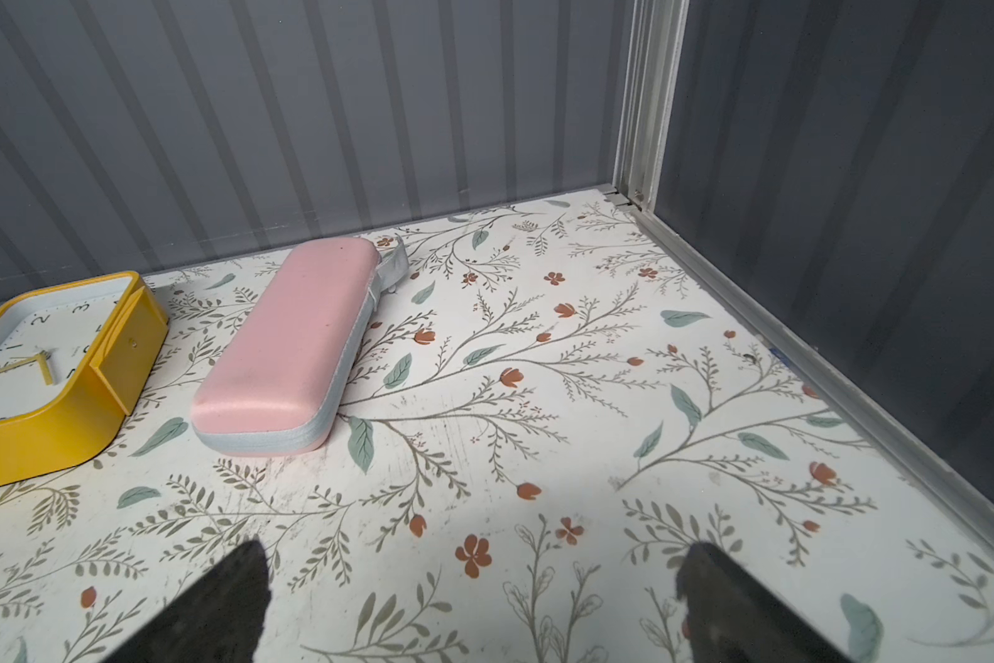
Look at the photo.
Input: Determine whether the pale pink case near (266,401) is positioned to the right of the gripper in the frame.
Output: No
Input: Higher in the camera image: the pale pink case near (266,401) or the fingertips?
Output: The pale pink case near (266,401)
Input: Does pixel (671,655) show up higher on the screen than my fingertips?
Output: No
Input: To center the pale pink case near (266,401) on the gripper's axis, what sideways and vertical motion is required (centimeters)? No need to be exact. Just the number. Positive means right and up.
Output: -11, -5
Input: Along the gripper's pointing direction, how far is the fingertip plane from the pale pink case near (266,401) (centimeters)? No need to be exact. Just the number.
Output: 12
